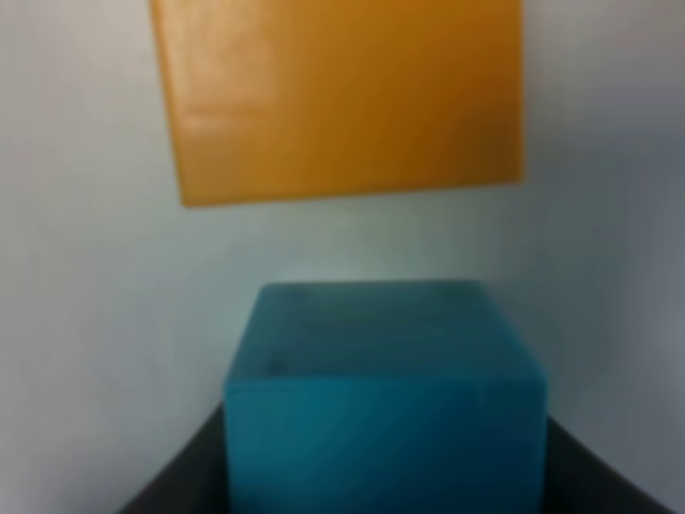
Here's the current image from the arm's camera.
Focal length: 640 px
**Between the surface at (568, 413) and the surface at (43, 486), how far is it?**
roughly 9.2 centimeters

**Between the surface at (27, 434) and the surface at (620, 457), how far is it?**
roughly 10.6 centimeters

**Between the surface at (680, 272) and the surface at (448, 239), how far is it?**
roughly 4.3 centimeters

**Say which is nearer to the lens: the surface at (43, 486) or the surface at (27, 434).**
the surface at (43, 486)

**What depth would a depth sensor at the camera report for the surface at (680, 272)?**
roughly 11.9 centimeters

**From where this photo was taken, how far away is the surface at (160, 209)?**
roughly 11.3 centimeters

